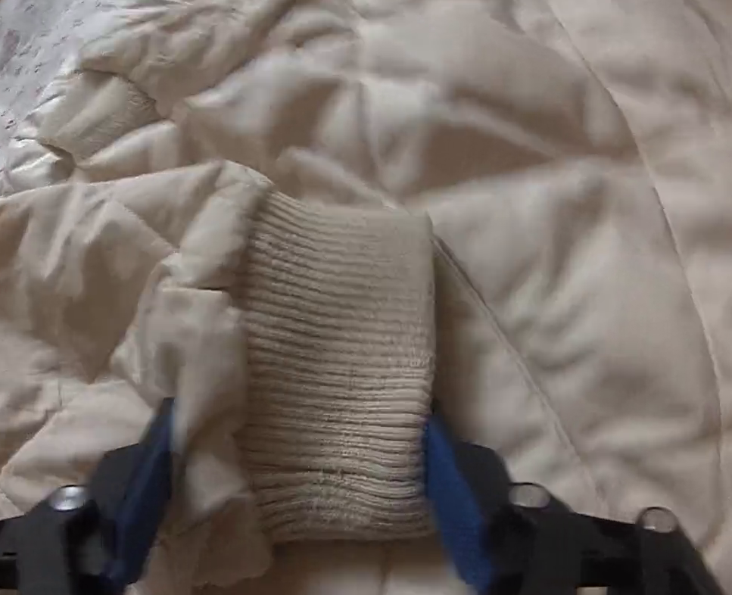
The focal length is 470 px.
Please determine whether point [285, 284] is closer to the camera than point [289, 47]. Reply YES or NO.
YES
How far does the camera sit from the sleeve at [8, 331] in cm? Answer in a sentence.
From where the picture was taken, the sleeve at [8, 331] is about 12 cm away.
Judging from the image, how far is the cream quilted jacket at [562, 164] from point [289, 47] in cm? Reply in plain English.
Straight-line distance, the cream quilted jacket at [562, 164] to point [289, 47]: 13 cm.
For this photo, is point [101, 107] or the cream quilted jacket at [562, 164] closer to the camera? Answer in a sentence.
Out of point [101, 107] and the cream quilted jacket at [562, 164], closest to the camera is the cream quilted jacket at [562, 164].
Estimate the distance that separates the sleeve at [8, 331] and point [101, 107]. Measure in cm. Answer in a sentence.
The distance from the sleeve at [8, 331] to point [101, 107] is 14 cm.
